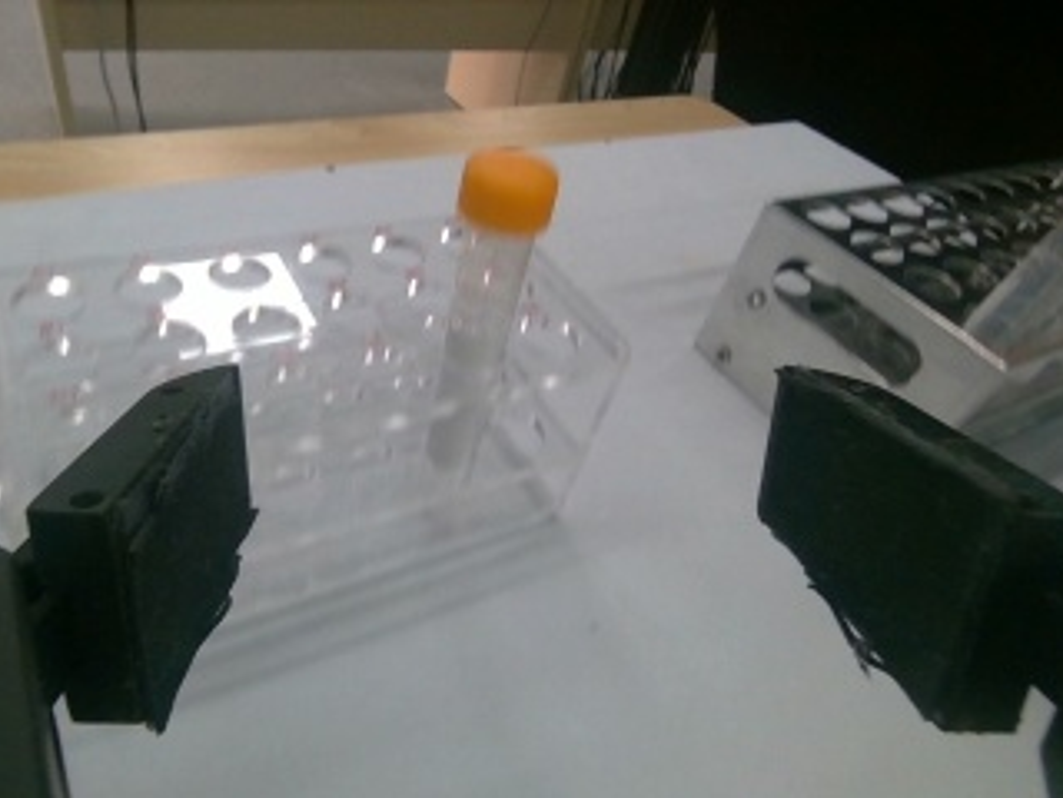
Not the length, the width: how wide is the orange cap at (506,177)?
About 0.019 m.
How far back from the lens is the orange cap at (506,177)?
About 0.150 m.
